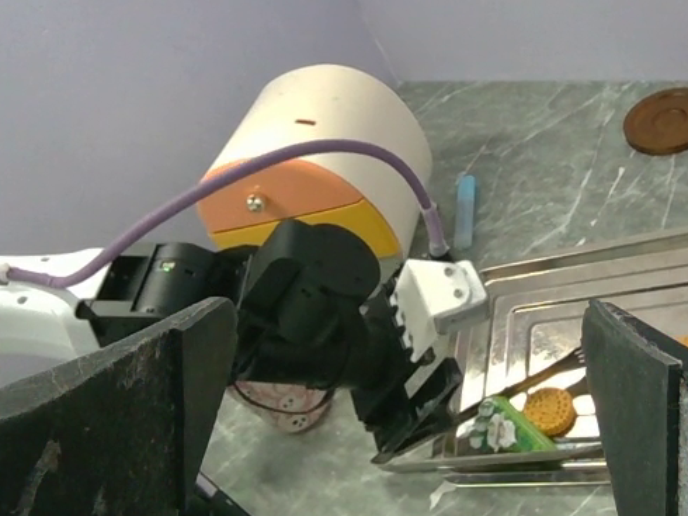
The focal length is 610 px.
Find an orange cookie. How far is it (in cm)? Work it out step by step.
Pixel: (549, 411)
Edge pixels: (534, 392), (569, 428)
Size in the image = √((569 − 534)² + (428 − 392)²) = 50 px
Real size ≈ 4.6 cm
Depth = focal length × real size ÷ size in the image = 610 × 4.6 ÷ 50 = 56.1 cm
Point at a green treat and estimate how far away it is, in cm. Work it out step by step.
Pixel: (504, 432)
Edge pixels: (511, 405), (511, 452)
Size in the image = 452 − 405 = 47 px
Real size ≈ 4.1 cm
Depth = focal length × real size ÷ size in the image = 610 × 4.1 ÷ 47 = 53.2 cm
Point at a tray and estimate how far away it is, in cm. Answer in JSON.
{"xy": [649, 273], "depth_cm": 61.7}
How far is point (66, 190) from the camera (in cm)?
76.7
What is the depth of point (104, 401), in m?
0.091
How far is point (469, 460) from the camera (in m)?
0.551
